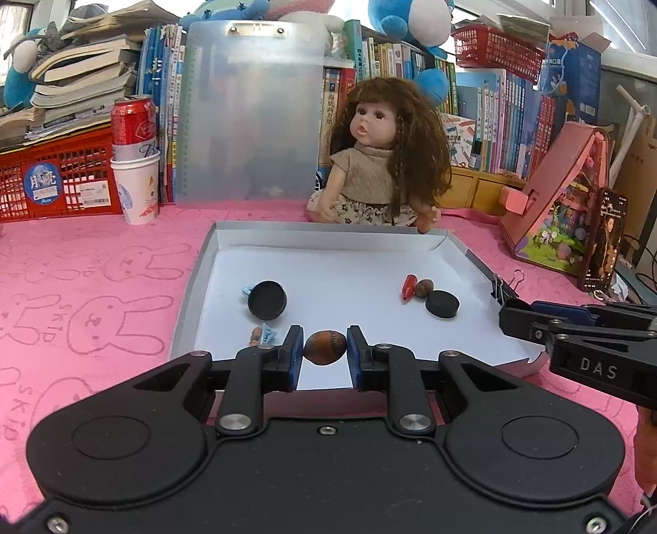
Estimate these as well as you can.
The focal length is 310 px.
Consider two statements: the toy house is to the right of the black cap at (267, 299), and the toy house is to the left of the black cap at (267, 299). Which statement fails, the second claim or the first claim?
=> the second claim
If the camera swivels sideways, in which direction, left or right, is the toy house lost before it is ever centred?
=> left
